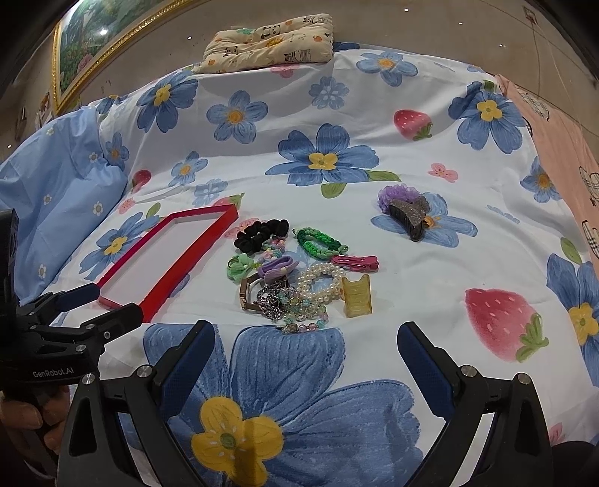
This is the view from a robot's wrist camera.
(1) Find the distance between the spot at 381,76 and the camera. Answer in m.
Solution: 0.48
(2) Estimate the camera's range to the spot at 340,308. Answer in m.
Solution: 0.24
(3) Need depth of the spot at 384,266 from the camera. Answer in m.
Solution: 0.28
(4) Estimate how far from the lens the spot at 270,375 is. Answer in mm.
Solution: 169
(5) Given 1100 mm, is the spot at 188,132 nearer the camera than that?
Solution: Yes
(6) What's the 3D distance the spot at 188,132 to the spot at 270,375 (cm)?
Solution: 72
